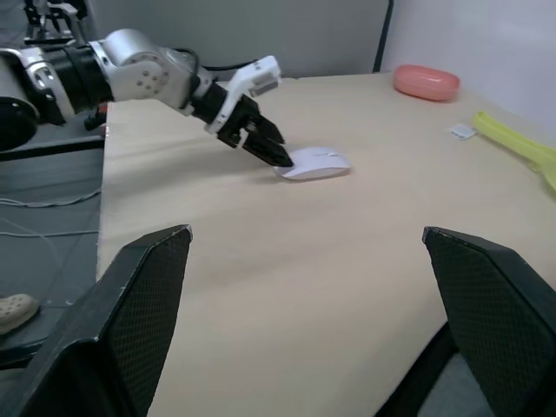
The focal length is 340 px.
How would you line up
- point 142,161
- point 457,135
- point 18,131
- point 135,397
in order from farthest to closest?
point 457,135
point 142,161
point 18,131
point 135,397

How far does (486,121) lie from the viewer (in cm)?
60.7

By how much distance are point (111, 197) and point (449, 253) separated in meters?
0.381

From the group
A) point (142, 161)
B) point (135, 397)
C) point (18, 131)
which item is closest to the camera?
point (135, 397)

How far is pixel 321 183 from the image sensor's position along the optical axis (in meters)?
0.448

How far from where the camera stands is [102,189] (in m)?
0.399

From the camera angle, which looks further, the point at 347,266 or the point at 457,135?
the point at 457,135

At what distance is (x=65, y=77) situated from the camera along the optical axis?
0.321 m

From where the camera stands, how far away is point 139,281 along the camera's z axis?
68 mm

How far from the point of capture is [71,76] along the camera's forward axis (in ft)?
1.061

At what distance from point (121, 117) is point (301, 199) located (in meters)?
0.336

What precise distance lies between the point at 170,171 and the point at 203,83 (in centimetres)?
11.7

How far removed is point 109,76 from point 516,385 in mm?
379

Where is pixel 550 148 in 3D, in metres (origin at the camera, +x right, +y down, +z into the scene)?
(0.435, -0.093, 0.528)

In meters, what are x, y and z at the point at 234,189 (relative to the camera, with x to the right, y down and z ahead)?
(-0.050, -0.022, 0.420)

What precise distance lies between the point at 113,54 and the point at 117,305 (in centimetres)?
34.7

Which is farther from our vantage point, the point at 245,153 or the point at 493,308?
the point at 245,153

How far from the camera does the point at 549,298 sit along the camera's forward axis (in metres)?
0.062

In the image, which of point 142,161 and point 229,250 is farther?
point 142,161

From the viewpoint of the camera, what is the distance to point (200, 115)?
0.416 metres

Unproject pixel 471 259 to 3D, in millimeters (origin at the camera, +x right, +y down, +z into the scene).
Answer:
(46, 12, 79)

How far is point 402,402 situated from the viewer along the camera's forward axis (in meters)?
0.235

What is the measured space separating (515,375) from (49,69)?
0.390 metres
